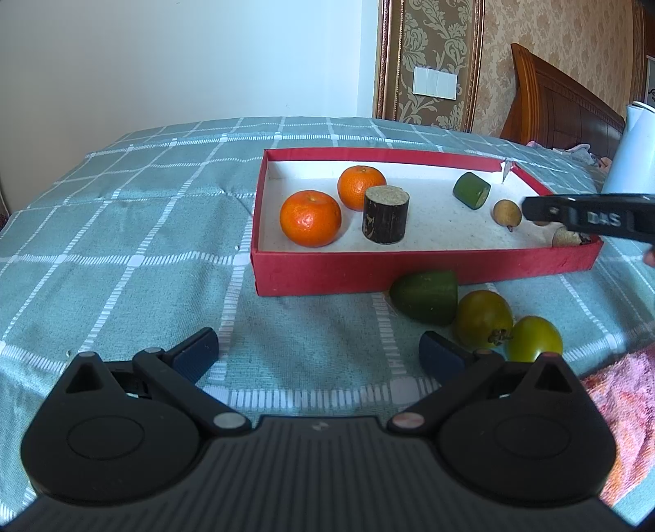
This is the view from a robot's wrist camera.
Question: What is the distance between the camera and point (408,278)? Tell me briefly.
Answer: Point (408,278) sits 17.2 cm from the camera.

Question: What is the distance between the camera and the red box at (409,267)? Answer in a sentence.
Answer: Relative to the camera, the red box at (409,267) sits at a depth of 17.6 cm.

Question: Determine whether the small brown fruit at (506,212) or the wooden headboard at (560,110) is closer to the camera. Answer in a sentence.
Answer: Looking at the small brown fruit at (506,212) and the wooden headboard at (560,110), the camera sits closer to the small brown fruit.

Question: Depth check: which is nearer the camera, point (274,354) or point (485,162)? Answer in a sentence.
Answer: Of point (485,162) and point (274,354), the one nearer the lens is point (274,354).

